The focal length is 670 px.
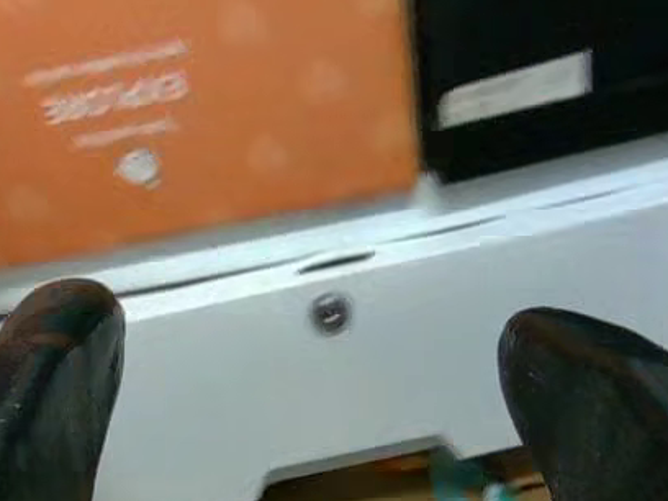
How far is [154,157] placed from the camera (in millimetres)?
327

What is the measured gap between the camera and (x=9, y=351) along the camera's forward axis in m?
0.069

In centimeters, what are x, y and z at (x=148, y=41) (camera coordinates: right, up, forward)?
(-8.5, 9.5, 30.1)

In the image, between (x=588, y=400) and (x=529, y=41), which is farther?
(x=529, y=41)

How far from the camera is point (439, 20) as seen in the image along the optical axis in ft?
0.997

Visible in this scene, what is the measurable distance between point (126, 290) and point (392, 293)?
0.146 metres

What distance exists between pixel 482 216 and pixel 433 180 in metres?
0.036

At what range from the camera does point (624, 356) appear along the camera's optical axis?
3.07 inches

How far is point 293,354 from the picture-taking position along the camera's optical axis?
0.369 meters

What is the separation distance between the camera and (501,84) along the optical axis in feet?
1.052

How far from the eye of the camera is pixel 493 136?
0.333m

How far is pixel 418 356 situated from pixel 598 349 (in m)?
0.301

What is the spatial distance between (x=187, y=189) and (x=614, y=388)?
0.288m

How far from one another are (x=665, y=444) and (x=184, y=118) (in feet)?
0.943

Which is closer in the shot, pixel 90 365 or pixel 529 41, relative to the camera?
pixel 90 365

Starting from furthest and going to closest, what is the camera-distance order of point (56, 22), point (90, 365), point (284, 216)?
point (284, 216) > point (56, 22) > point (90, 365)

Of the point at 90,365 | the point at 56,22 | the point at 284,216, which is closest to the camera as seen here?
the point at 90,365

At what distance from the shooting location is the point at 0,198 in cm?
32.5

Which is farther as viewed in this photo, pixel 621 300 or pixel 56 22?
pixel 621 300

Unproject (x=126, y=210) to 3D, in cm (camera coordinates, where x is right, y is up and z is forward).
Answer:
(-10.7, 2.1, 33.9)

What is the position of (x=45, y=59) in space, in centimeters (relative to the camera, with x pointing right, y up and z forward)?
(-13.2, 8.7, 29.7)

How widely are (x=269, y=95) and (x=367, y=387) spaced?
17.2 centimetres

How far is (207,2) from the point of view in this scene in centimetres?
29.7
